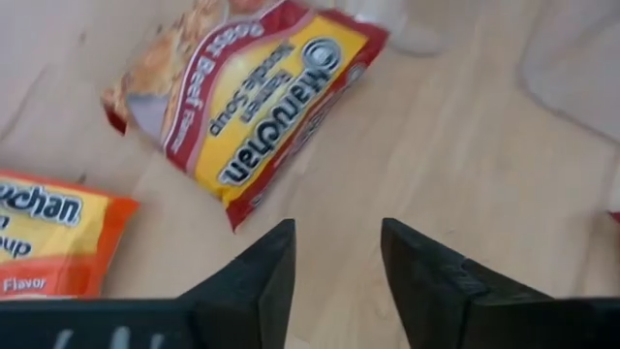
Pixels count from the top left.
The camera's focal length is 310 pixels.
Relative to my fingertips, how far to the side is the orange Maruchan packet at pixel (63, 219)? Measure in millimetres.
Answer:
left: 138
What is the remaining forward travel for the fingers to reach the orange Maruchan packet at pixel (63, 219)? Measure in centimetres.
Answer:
4.5
